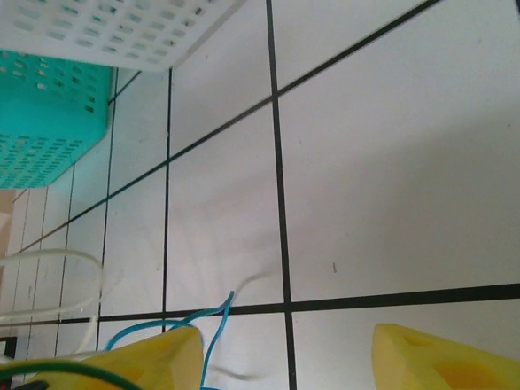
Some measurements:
**Question:** is the gripper right of the white basket at [139, 35]
Return a boolean.
**Answer:** true

**Question:** After going 12 centimeters forward, am I still short of the teal basket at [50, 101]? Return a boolean.
**Answer:** true

**Question:** Would you say the end effector should go up or down, in its camera view, to point directly at the teal basket at [50, 101]?
**Answer:** up

**Question:** Given the gripper's current pointing direction, how far ahead of the fingertips is the white basket at [139, 35]?
**Answer:** around 15.6 centimeters

